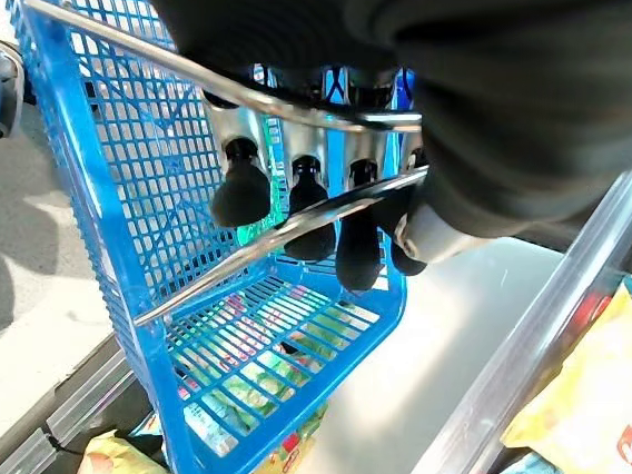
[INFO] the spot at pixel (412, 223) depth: 3.9 inches
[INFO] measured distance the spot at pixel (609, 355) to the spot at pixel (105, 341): 28.0 inches
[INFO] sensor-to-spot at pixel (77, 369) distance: 23.2 inches
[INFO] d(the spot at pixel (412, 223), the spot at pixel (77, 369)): 27.6 inches
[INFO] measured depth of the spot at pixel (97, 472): 18.0 inches
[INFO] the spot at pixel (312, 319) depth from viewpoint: 15.0 inches
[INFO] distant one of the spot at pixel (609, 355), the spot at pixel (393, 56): The spot at pixel (609, 355)
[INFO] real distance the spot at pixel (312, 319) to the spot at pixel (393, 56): 13.1 inches
